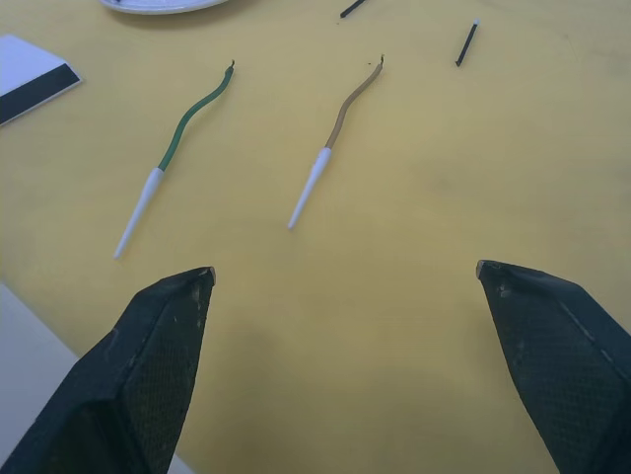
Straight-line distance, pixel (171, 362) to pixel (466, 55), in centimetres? approx 21.8 centimetres
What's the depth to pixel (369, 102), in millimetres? Roughly 191 millimetres from the viewpoint.
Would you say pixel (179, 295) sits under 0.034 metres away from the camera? No.
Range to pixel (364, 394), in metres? About 0.107 metres.
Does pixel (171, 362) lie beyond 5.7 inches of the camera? No.
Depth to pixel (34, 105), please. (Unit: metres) Close to 0.205 metres.
